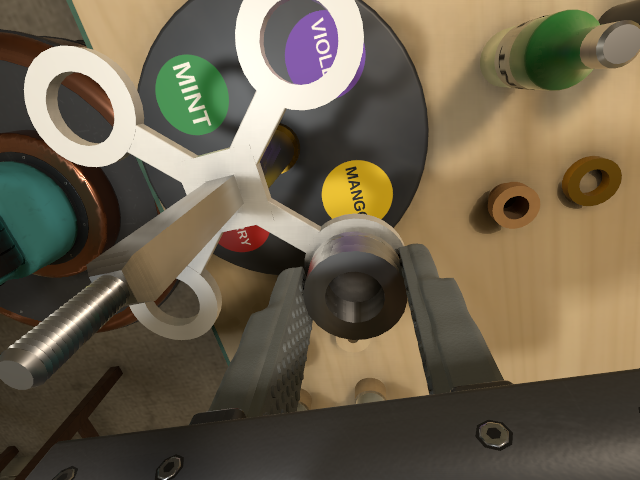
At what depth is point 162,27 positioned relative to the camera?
0.748ft

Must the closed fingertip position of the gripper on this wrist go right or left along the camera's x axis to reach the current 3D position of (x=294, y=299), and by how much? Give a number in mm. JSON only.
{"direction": "left", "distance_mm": 23}

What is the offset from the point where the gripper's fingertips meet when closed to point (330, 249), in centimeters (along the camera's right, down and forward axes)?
(-1.0, -1.2, -1.4)

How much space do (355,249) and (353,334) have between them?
35 mm

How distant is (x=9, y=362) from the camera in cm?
5.8

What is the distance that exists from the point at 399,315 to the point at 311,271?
3.7 centimetres

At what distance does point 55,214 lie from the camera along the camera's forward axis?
595mm

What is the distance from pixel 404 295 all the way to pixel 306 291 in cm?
3.6

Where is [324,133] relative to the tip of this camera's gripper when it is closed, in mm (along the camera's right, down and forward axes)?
(-11, -84, 91)

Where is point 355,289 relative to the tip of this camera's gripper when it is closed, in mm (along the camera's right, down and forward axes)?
(0, 5, 1)

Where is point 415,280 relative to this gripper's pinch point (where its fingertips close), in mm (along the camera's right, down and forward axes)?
(16, -2, -33)

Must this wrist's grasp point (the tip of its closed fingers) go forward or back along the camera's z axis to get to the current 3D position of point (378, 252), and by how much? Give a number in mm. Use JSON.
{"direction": "back", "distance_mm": 18}

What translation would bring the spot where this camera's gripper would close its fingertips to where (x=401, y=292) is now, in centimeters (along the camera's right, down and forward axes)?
(1.5, 0.4, -1.6)

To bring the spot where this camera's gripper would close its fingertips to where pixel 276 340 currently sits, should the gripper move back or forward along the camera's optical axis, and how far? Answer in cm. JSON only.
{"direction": "back", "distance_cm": 4.3}

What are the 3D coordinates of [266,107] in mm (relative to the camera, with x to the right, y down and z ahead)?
(-20, -48, 137)

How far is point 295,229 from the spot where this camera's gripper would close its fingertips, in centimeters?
3.2

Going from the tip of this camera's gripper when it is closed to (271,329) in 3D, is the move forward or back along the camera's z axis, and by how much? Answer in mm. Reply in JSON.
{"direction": "back", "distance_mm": 38}

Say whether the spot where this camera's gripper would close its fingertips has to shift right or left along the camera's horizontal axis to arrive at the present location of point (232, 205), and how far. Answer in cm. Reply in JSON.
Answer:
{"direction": "left", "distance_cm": 4.7}

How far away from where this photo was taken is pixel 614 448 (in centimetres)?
4.6

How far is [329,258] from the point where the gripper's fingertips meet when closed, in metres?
0.024
